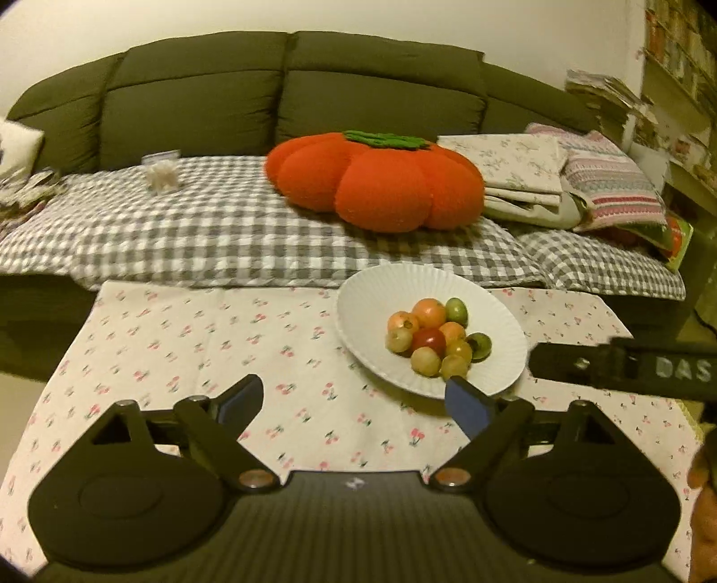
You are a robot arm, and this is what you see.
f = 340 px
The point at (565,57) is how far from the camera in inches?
Roughly 35.3 in.
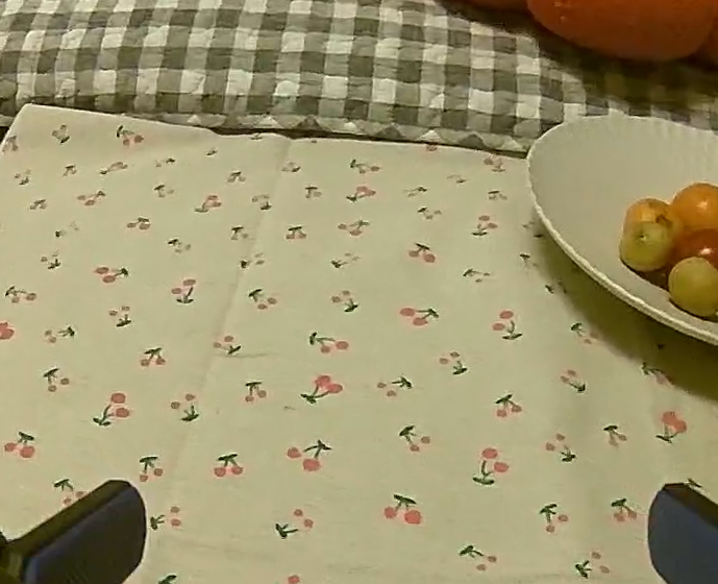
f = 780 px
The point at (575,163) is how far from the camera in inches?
Roughly 16.3 in.
